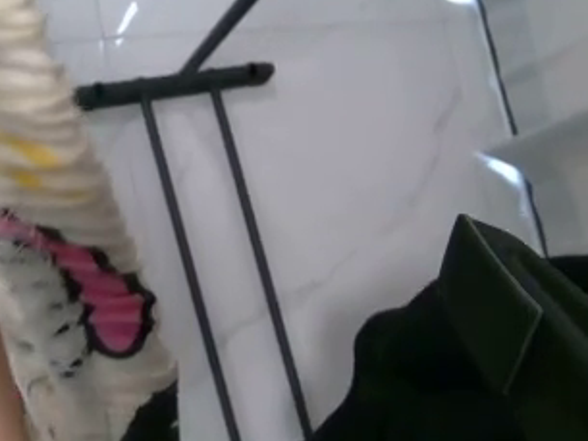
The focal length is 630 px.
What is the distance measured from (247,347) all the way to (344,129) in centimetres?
50.4

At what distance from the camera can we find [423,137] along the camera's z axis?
1.46 m

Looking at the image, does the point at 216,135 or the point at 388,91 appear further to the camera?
the point at 388,91

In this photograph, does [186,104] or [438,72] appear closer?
[186,104]

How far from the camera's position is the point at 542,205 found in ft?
5.12

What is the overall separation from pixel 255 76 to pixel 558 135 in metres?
0.66

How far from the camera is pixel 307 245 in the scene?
4.172 ft

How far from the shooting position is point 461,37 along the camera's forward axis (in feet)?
5.14

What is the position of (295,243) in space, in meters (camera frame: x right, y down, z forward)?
(-0.001, 0.047, 1.260)

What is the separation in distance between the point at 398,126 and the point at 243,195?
412 millimetres

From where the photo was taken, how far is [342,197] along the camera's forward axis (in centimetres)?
133.1

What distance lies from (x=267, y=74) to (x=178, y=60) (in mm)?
178

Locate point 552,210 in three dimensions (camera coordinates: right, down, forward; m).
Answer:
(0.566, -0.018, 1.546)

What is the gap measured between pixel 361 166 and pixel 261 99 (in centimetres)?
25.7

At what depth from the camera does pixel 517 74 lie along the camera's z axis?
155.8 cm

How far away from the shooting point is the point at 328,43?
1386 millimetres

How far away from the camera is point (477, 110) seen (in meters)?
1.55

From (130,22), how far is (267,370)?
2.330ft

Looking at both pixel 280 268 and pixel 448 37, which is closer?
pixel 280 268

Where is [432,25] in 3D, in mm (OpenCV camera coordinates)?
(303, -440, 1532)

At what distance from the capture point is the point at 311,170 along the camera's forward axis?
4.287ft
